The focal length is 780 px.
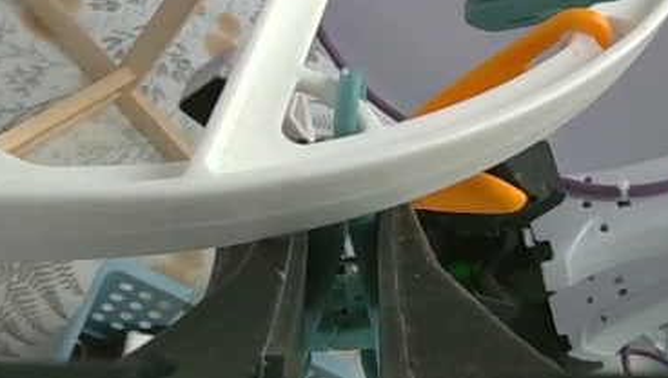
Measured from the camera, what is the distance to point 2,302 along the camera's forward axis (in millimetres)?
553

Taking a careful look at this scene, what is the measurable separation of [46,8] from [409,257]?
25.92 inches

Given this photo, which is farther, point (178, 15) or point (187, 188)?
point (178, 15)

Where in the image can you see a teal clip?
[333,300]

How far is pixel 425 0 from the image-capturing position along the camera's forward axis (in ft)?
2.866

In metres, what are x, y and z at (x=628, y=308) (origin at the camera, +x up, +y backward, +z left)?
(-0.087, -0.582, -0.219)

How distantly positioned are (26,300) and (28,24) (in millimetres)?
253

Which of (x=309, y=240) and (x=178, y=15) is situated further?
(x=178, y=15)

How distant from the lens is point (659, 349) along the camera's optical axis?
0.956m

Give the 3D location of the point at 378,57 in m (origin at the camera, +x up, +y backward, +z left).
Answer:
(0.161, -0.942, -0.055)

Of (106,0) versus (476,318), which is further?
(106,0)

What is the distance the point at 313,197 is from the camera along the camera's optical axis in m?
0.113

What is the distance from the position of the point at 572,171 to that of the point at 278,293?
88.6 cm

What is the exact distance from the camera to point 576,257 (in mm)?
467

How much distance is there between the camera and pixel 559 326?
2.042ft

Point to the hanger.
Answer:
(129, 182)

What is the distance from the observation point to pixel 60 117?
63.3 cm

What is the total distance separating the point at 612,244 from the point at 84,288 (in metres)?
0.376

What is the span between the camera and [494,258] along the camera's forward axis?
466 mm
